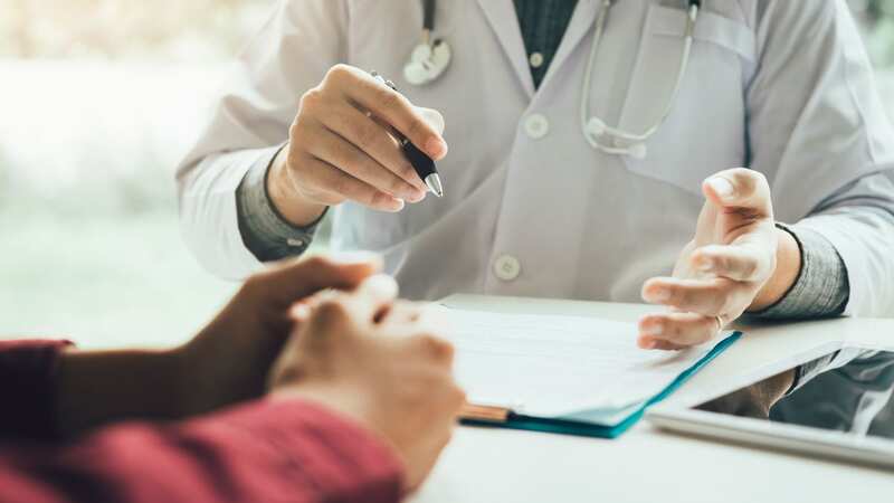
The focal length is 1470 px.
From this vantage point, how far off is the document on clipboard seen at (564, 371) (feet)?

Roughly 4.0 ft.

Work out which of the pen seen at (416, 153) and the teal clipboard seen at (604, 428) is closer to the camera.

The teal clipboard.

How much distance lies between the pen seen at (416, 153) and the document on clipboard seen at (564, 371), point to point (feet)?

Roughly 1.0 ft.

